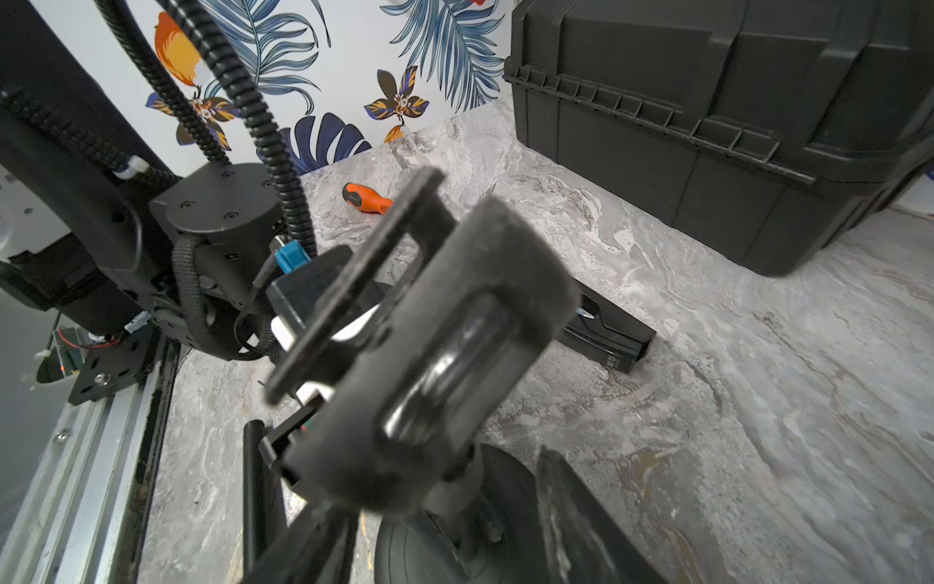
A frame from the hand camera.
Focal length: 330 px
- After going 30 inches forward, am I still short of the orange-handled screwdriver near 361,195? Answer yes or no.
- no
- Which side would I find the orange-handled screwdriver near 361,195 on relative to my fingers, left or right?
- Left, judging by the image.
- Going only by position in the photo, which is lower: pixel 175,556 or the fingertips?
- Pixel 175,556 is lower in the photo.
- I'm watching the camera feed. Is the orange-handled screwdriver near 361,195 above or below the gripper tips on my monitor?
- In the image, the orange-handled screwdriver near 361,195 is above the gripper tips.
